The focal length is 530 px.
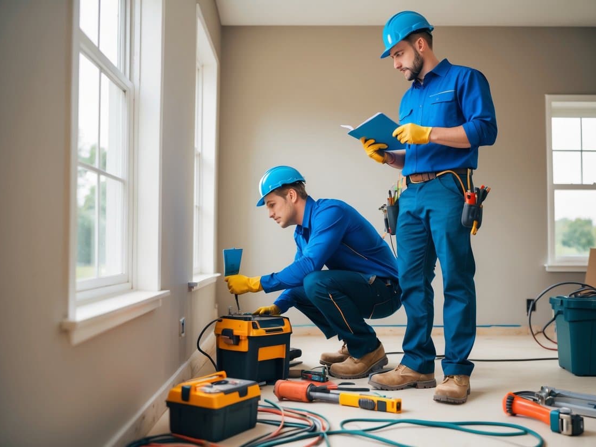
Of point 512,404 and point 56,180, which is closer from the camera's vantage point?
point 56,180

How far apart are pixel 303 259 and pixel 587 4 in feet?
11.3

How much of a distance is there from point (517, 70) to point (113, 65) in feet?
12.9

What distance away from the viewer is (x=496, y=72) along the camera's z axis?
15.4 ft

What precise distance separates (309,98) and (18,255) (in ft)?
12.6

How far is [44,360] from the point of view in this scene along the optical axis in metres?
1.09

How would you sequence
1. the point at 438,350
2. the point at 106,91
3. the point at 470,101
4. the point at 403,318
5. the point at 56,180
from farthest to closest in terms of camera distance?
the point at 403,318, the point at 438,350, the point at 470,101, the point at 106,91, the point at 56,180

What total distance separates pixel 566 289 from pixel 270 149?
2.86m

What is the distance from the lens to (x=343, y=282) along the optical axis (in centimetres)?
262

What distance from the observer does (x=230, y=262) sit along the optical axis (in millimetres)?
2557

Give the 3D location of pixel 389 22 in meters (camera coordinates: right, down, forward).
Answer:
(0.42, -0.91, 2.40)

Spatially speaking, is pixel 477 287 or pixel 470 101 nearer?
pixel 470 101

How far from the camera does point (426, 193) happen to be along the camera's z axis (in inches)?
92.3

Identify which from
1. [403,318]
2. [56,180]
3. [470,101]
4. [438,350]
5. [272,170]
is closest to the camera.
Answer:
[56,180]

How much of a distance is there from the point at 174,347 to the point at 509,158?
3511 millimetres

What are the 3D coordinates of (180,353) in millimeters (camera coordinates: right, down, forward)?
(-560, 620, 2489)

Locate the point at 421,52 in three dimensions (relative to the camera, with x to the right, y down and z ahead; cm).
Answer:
(56, -78, 239)

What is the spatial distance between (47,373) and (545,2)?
178 inches

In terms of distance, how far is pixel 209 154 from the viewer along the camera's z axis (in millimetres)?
4091

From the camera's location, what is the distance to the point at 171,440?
1642 millimetres

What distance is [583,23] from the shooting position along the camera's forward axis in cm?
466

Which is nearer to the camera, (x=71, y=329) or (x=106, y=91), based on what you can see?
(x=71, y=329)

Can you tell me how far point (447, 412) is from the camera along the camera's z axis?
81.7 inches
